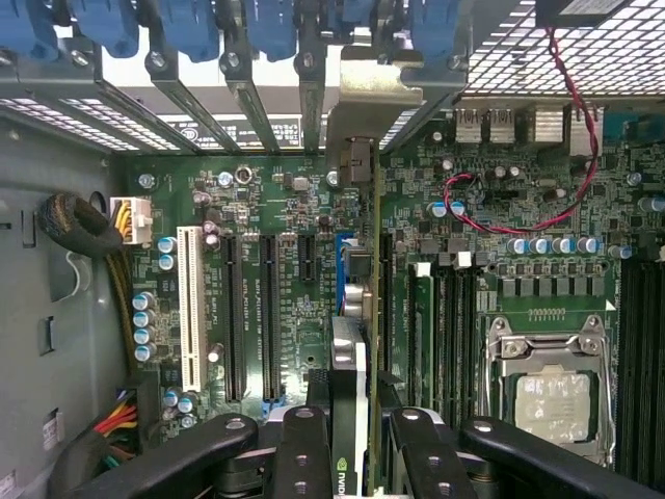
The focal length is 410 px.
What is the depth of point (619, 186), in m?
0.23
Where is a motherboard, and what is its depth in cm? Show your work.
Pixel: (500, 324)
Endpoints: (134, 286), (622, 290)
Span in the image = √((622 − 134)² + (290 − 286)²) = 488 px
Actual span ≈ 27.4 cm
Depth = focal length × actual span ÷ span in the image = 410 × 27.4 ÷ 488 = 23.0 cm
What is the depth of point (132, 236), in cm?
19.7
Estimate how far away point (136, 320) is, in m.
0.21
